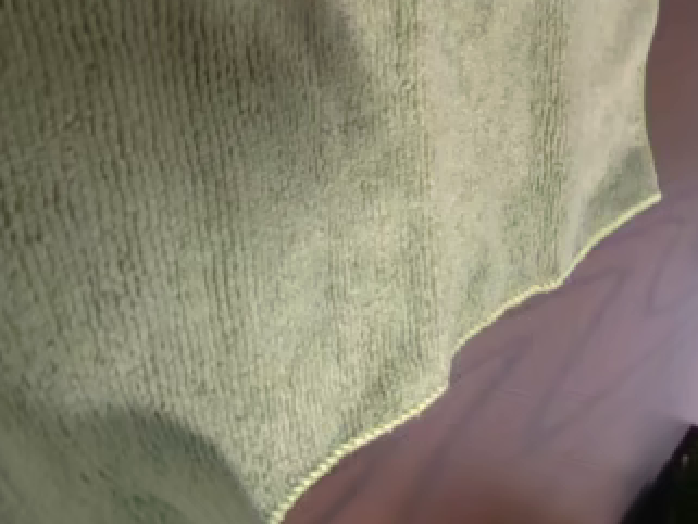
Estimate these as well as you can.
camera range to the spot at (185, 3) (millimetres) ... 106
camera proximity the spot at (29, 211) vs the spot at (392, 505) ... spot at (29, 211)
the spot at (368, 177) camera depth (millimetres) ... 155
